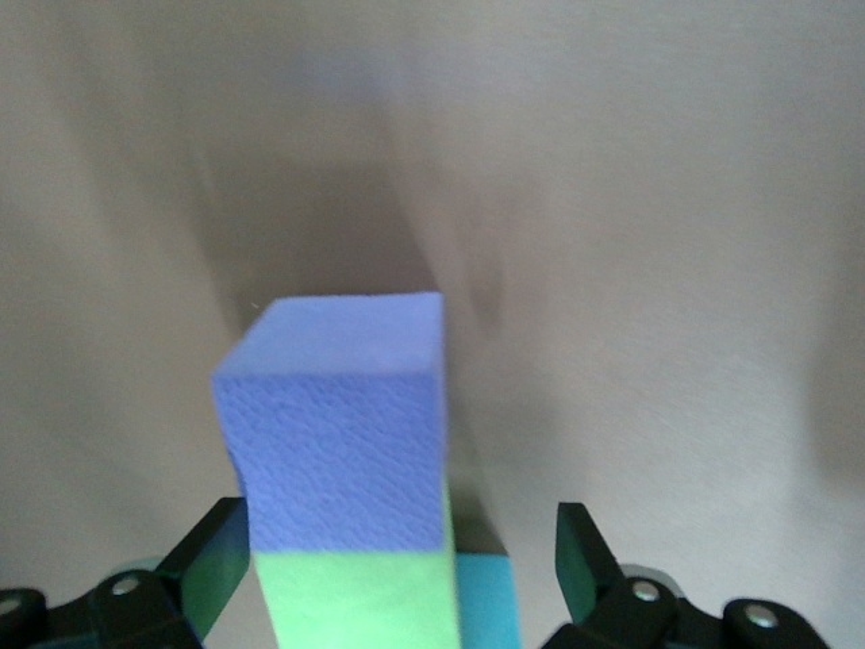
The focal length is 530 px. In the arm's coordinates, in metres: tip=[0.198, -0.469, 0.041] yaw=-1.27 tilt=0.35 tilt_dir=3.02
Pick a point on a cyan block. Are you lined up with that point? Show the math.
Cyan block: at (491, 607)
Where the gripper would land: (403, 528)
Offset right in the picture: about 0.028 m
Offset up in the picture: about -0.082 m
Picture right, in the arm's axes = (cos(yaw), sin(yaw)) = (cos(-1.27), sin(-1.27)) = (0.296, -0.955)
Picture up, in the arm's axes = (-sin(yaw), cos(yaw)) = (0.955, 0.296)
Move = offset right * picture right + offset up * picture up = 0.028 * (0.296, -0.955) + (-0.082) * (0.955, 0.296) = (-0.070, -0.051) m
Goal = tip + move = (0.198, -0.469) + (-0.070, -0.051) = (0.128, -0.520) m
Length of the move = sqrt((-0.070)^2 + (-0.051)^2) = 0.087 m
Lined up (within 0.02 m)? 0.087 >= 0.02, so no
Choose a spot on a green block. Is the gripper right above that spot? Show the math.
Green block: at (358, 595)
Where the gripper would land: (403, 528)
Offset right in the picture: about -0.013 m
Offset up in the picture: about -0.018 m
Picture right, in the arm's axes = (cos(yaw), sin(yaw)) = (cos(-1.27), sin(-1.27)) = (0.296, -0.955)
Picture up, in the arm's axes = (-sin(yaw), cos(yaw)) = (0.955, 0.296)
Move = offset right * picture right + offset up * picture up = -0.013 * (0.296, -0.955) + (-0.018) * (0.955, 0.296) = (-0.021, 0.007) m
Goal = tip + move = (0.198, -0.469) + (-0.021, 0.007) = (0.177, -0.462) m
Length of the move = sqrt((-0.021)^2 + 0.007^2) = 0.022 m
Lined up (within 0.02 m)? 0.022 >= 0.02, so no
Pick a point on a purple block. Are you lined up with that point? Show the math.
Purple block: at (338, 407)
Where the gripper would land: (403, 528)
Offset right in the picture: about -0.013 m
Offset up in the picture: about 0.050 m
Picture right, in the arm's axes = (cos(yaw), sin(yaw)) = (cos(-1.27), sin(-1.27)) = (0.296, -0.955)
Picture up, in the arm's axes = (-sin(yaw), cos(yaw)) = (0.955, 0.296)
Move = offset right * picture right + offset up * picture up = -0.013 * (0.296, -0.955) + 0.050 * (0.955, 0.296) = (0.044, 0.027) m
Goal = tip + move = (0.198, -0.469) + (0.044, 0.027) = (0.242, -0.442) m
Length of the move = sqrt(0.044^2 + 0.027^2) = 0.052 m
Lined up (within 0.02 m)? 0.052 >= 0.02, so no
